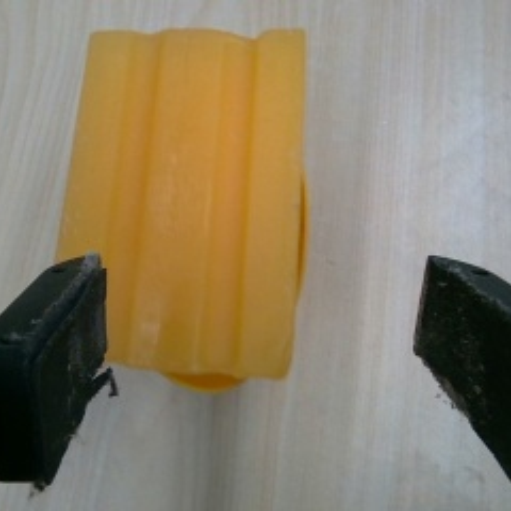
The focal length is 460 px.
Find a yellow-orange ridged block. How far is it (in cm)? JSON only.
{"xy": [186, 203], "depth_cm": 13.4}
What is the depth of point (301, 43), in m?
0.142
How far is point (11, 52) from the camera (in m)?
0.256
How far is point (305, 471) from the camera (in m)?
0.195
